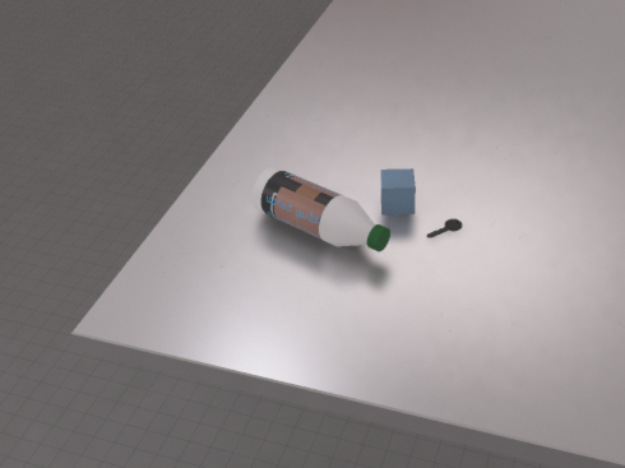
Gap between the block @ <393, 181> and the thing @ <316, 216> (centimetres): 4
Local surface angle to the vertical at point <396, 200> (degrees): 0
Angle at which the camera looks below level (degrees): 38
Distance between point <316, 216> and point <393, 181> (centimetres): 12
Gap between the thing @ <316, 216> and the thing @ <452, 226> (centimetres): 6
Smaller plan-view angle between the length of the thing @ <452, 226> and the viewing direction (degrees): 62
